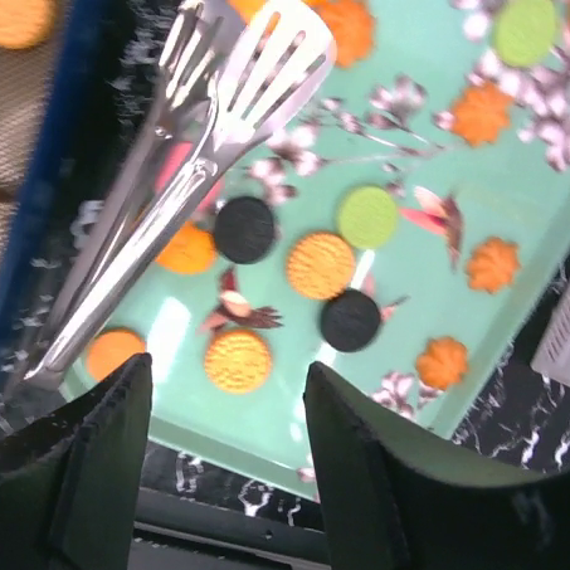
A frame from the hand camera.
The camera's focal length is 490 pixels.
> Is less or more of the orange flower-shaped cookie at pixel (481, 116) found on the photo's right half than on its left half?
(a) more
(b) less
a
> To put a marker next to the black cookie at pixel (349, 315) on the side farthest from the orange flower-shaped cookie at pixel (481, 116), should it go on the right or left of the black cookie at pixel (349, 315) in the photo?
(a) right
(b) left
b
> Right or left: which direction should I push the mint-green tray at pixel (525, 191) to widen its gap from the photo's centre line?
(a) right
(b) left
a
